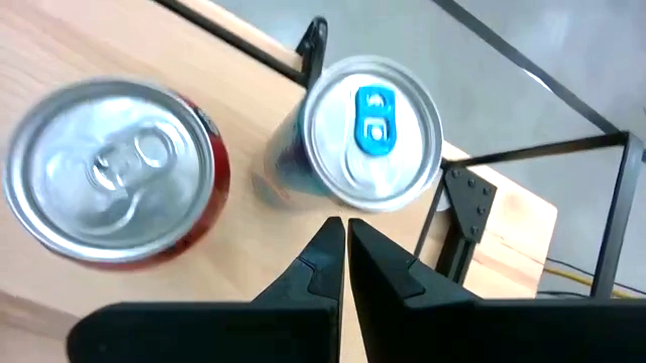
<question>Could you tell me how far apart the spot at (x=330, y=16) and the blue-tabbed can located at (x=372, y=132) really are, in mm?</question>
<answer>1251</answer>
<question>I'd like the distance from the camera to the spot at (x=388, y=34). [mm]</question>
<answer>1285</answer>
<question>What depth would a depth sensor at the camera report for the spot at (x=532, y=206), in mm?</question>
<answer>364</answer>
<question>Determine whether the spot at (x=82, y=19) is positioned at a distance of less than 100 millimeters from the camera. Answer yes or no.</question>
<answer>no</answer>
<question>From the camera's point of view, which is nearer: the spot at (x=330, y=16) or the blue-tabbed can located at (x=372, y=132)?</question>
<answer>blue-tabbed can located at (x=372, y=132)</answer>
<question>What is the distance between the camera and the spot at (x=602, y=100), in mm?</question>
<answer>1667</answer>
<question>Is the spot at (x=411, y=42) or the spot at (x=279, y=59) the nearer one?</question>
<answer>spot at (x=279, y=59)</answer>
